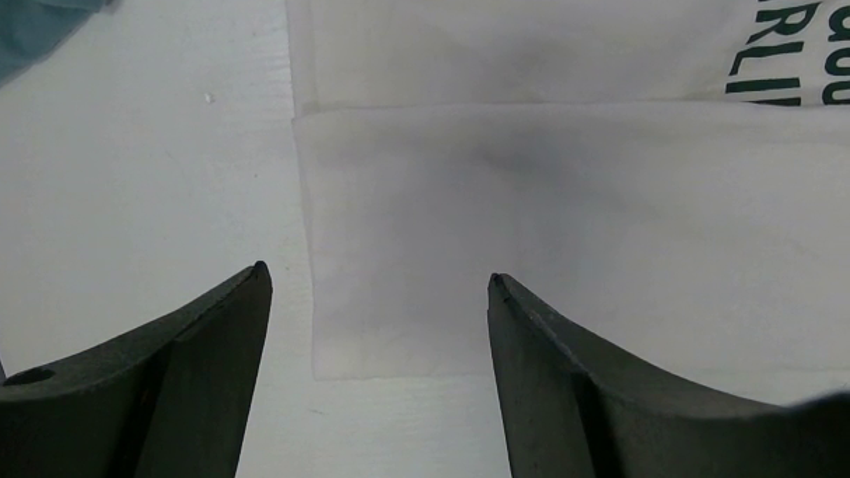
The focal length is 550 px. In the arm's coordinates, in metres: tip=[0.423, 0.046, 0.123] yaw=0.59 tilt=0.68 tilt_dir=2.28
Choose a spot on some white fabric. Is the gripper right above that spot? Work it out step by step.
White fabric: pixel (455, 0)
Where the gripper would land: (412, 207)
Offset right in the image ≈ 0.018 m
Offset up in the image ≈ 0.090 m
Image right, in the arm's axes = (cos(yaw), sin(yaw)) = (cos(0.59), sin(0.59)) = (0.831, 0.556)
Image up, in the arm's axes = (-sin(yaw), cos(yaw)) = (-0.556, 0.831)
Move = offset right × image right + offset up × image up = 0.018 × (0.831, 0.556) + 0.090 × (-0.556, 0.831) = (-0.035, 0.085) m
New position = tip + move = (0.423, 0.046) + (-0.035, 0.085) = (0.388, 0.131) m
Distance to move = √((-0.035)² + 0.085²) = 0.092 m
Lined up (within 0.02 m)? 0.092 ≥ 0.02, so no
